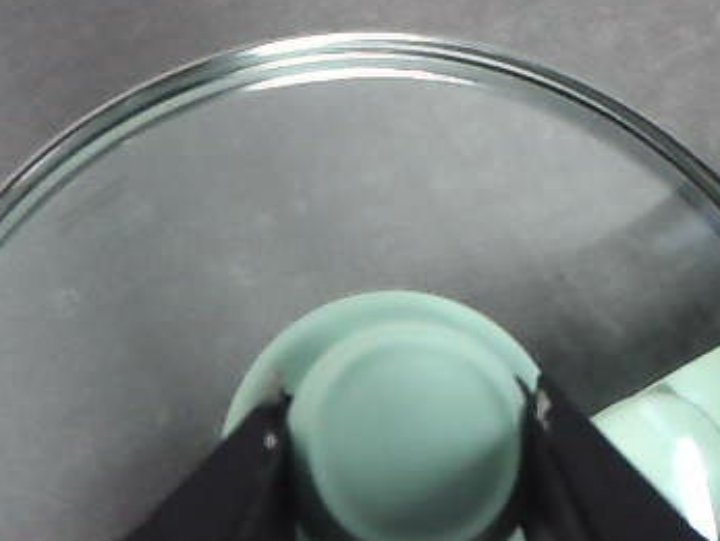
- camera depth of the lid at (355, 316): 12.2 centimetres
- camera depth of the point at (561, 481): 9.6 centimetres
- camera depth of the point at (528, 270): 46.3 centimetres
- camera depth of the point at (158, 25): 50.8 centimetres
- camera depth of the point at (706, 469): 34.5 centimetres
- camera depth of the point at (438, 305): 12.1 centimetres
